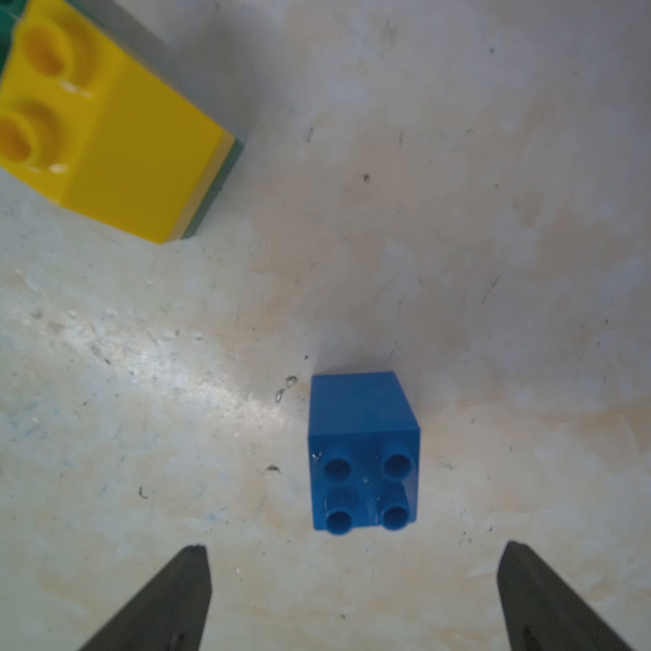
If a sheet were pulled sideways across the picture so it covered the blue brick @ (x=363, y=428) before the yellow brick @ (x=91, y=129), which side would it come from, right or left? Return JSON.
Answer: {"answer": "right"}
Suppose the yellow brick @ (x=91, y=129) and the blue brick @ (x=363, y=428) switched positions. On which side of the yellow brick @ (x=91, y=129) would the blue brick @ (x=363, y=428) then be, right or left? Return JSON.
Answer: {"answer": "left"}
